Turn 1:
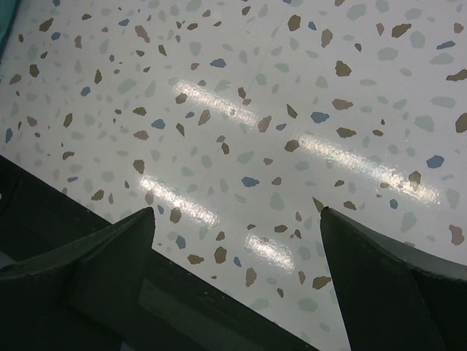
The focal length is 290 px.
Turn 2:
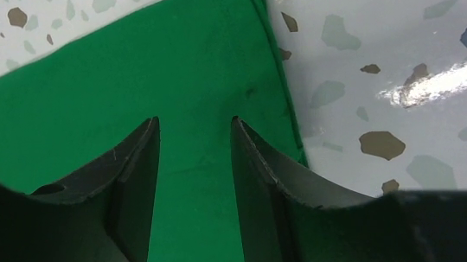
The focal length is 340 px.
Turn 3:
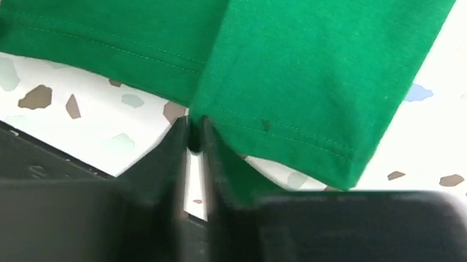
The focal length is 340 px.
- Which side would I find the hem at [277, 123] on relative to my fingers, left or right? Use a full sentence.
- Horizontally, the hem at [277, 123] is offset from the gripper to the right.
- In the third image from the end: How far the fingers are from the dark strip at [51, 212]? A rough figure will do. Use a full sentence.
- The separation between the fingertips and the dark strip at [51, 212] measures 34 cm.
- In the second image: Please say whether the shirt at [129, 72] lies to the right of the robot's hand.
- No
